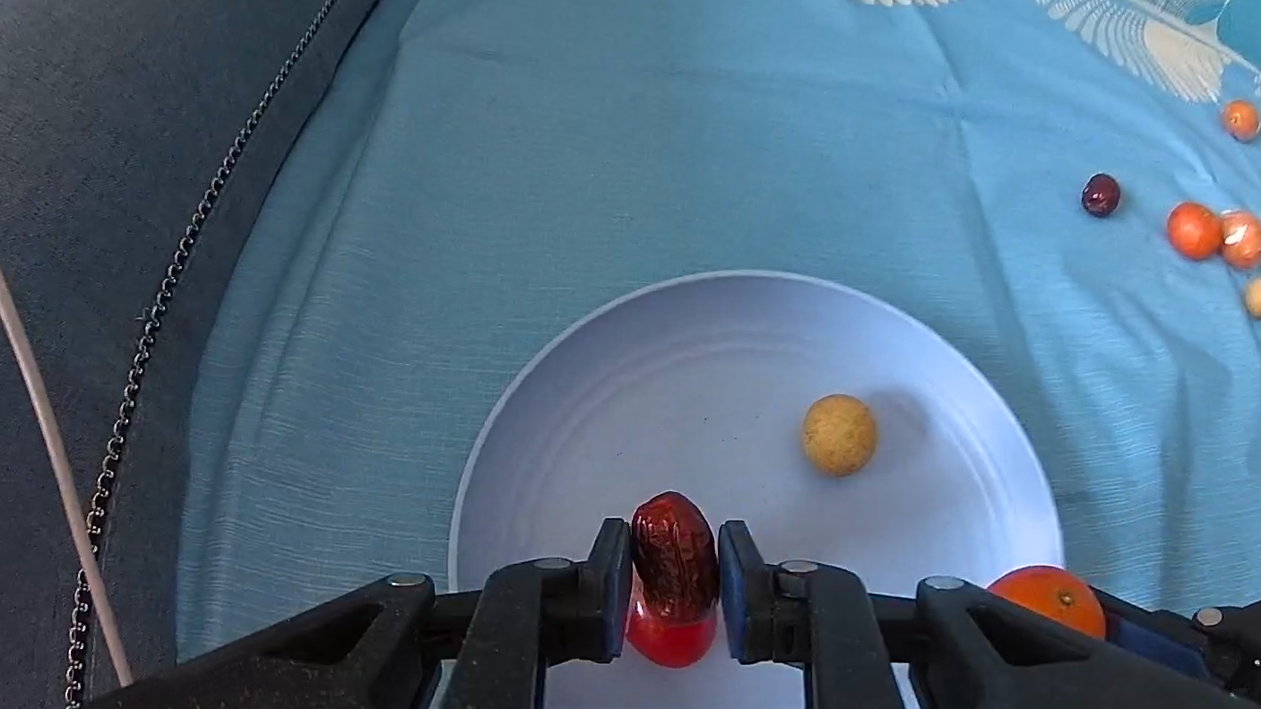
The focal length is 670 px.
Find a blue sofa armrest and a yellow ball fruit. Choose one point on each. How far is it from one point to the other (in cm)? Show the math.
Blue sofa armrest: at (160, 134), depth ≈ 17.2 cm
Yellow ball fruit: at (840, 435), depth ≈ 21.1 cm
Gap in the image plane ≈ 25.7 cm
Depth gap = 21.1 - 17.2 = 3.9 cm
Distance = √(gap in the image plane² + depth gap²) = √(25.7² + 3.9²) = 26.0 cm
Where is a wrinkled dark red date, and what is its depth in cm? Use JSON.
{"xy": [676, 551], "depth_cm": 13.7}
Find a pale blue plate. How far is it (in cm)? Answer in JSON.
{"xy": [698, 385], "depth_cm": 22.7}
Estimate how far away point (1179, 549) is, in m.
0.224
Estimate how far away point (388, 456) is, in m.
0.202
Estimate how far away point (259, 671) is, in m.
0.062
